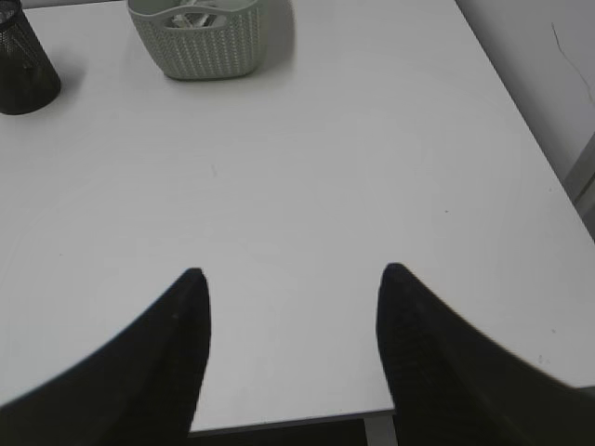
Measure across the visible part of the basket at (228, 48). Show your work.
True size ~ 13.3 cm
Edges: (141, 39), (266, 39)
Size in pixels = 266 - 141 = 125 px
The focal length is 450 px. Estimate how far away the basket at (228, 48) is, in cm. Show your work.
Depth = focal length * true size / size in pixels = 450 * 13.3 / 125 = 47.9 cm
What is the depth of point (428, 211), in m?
0.41
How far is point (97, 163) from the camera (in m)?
0.46
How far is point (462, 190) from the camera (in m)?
0.42
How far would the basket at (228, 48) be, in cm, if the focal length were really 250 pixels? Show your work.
Depth = focal length * true size / size in pixels = 250 * 13.3 / 125 = 26.6 cm
